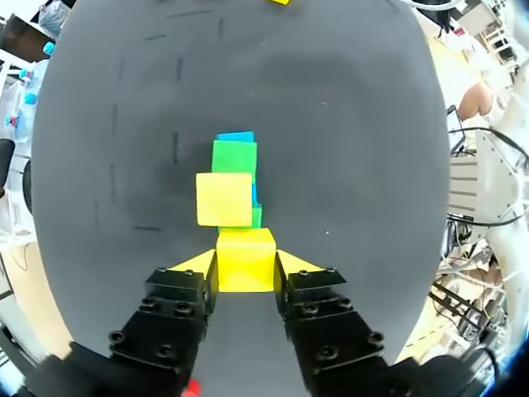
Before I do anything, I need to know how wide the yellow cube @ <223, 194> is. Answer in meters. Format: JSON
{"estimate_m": 0.031}
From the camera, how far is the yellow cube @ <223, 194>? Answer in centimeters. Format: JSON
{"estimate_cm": 11.5}
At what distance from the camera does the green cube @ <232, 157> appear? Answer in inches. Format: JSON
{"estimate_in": 5.7}
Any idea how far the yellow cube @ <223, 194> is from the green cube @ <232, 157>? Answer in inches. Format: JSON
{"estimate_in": 1.5}
